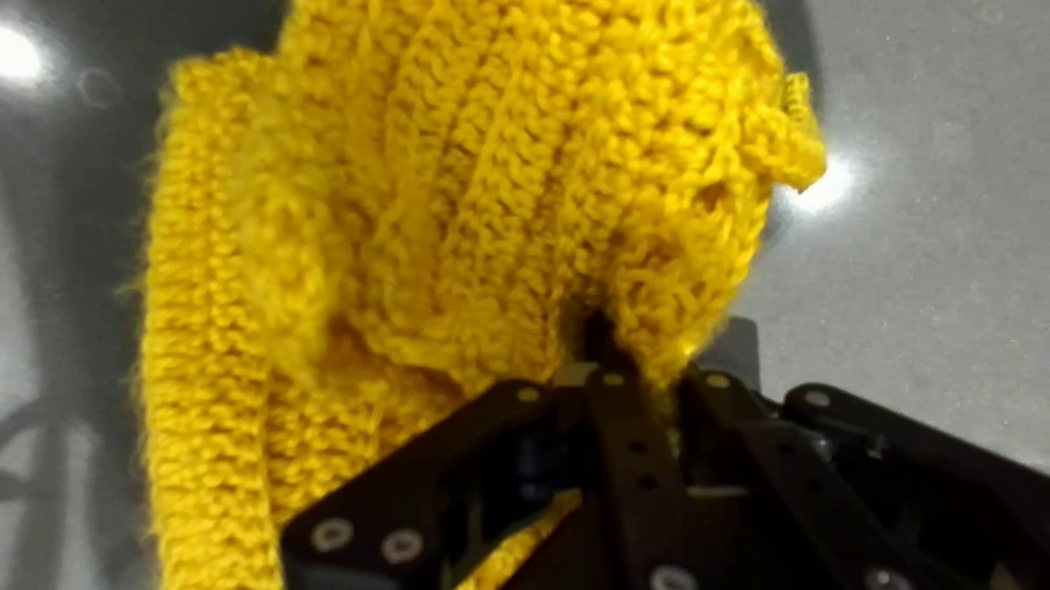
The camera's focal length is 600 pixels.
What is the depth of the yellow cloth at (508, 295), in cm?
14.9
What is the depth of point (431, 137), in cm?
14.8
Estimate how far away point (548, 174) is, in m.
0.144
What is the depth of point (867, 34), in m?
0.195
